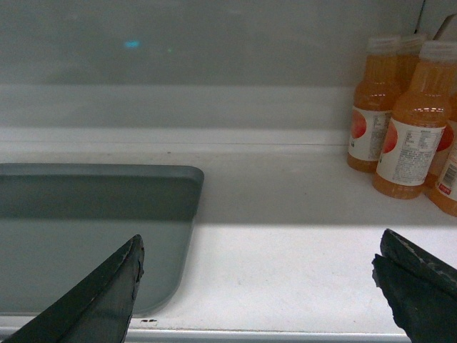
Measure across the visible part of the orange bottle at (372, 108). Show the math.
True size ≈ 19.7 cm
Edges: (356, 169), (392, 35)
Apparent size = sqrt((392 - 356)^2 + (169 - 35)^2) = 139 px
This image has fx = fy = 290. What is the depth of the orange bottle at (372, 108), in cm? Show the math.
Distance from the camera = focal length * true size / apparent size = 290 * 19.7 / 139 = 41.1 cm
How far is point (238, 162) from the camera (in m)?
0.497
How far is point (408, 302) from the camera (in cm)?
8.3
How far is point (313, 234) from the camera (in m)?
0.338
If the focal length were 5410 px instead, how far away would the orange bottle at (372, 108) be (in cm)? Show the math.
Distance from the camera = focal length * true size / apparent size = 5410 * 19.7 / 139 = 766.7 cm
